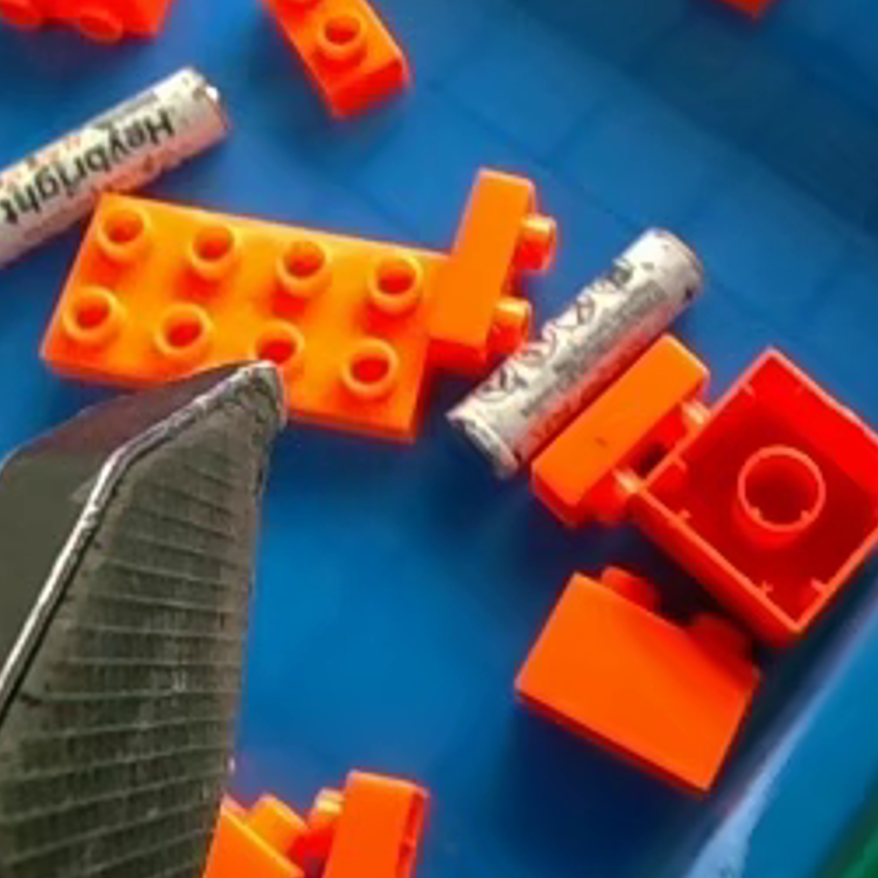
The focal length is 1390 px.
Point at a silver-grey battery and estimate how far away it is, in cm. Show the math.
Position in the image: (536, 393)
Edge pixels: (478, 447), (688, 247)
Size in pixels = √((688 - 478)² + (447 - 247)²) = 290 px
Real size ≈ 4.7 cm
Distance from the camera = focal length × real size / size in pixels = 1390 × 4.7 / 290 = 22.5 cm
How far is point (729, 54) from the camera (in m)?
0.251
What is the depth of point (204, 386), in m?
0.092
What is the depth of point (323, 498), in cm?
21.5
